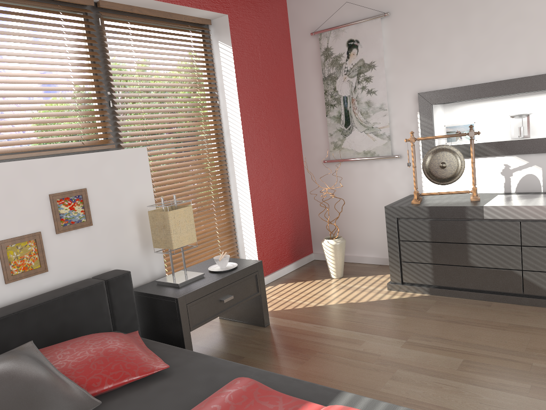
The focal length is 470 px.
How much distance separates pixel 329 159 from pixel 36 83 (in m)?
2.39

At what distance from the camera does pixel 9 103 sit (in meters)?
2.44

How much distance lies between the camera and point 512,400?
1.94 metres

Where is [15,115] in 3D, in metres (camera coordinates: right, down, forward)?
(-1.35, -0.47, 2.48)

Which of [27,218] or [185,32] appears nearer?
[27,218]

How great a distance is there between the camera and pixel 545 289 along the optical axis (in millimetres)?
2787

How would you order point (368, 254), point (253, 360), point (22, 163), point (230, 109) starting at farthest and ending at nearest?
point (368, 254), point (230, 109), point (253, 360), point (22, 163)

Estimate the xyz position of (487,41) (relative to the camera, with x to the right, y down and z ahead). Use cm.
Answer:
(147, -112, 323)

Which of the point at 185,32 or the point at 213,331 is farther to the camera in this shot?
the point at 185,32

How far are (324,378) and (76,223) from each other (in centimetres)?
147

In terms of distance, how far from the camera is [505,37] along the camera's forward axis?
3162 mm

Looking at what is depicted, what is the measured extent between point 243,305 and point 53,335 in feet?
3.98

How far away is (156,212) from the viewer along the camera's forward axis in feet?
8.54

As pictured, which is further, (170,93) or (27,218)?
(170,93)

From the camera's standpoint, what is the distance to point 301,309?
3.21 m

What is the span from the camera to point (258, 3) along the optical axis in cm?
379

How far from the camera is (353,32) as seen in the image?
3.78m

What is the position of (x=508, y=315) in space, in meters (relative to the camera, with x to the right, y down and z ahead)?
(1.37, 0.64, 2.74)

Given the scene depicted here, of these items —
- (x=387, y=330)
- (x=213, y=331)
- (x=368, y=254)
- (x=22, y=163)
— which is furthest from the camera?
(x=368, y=254)

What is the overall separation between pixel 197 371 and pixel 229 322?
128 cm

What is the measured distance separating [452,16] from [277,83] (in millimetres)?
1428

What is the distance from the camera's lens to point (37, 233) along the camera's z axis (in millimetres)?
2270

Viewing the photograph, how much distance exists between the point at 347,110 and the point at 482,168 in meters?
1.16
